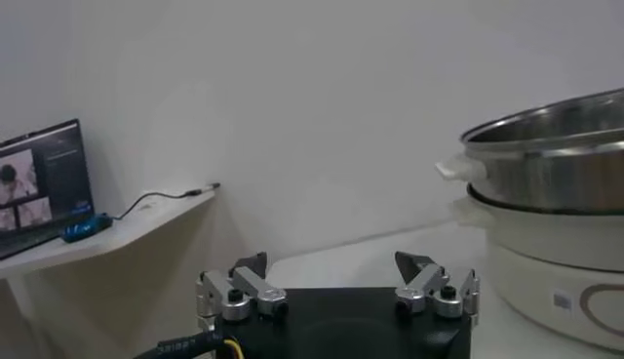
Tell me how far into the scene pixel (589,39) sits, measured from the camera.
613mm
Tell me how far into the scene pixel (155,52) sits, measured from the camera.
747mm
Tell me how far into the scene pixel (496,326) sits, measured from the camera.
383mm
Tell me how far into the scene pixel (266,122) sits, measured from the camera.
742mm
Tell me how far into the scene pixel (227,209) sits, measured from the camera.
800mm
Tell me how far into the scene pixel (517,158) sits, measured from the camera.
315mm
